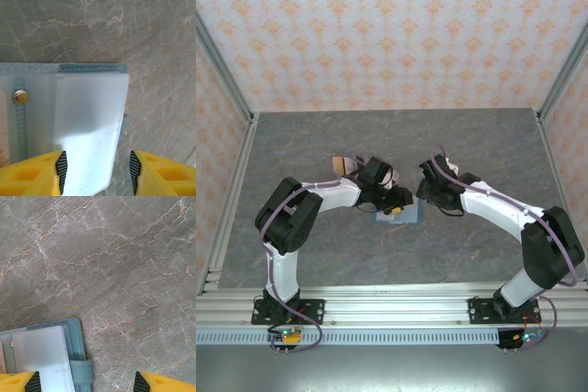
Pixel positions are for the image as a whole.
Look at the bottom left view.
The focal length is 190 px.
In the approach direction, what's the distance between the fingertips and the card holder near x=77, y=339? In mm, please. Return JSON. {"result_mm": 80}
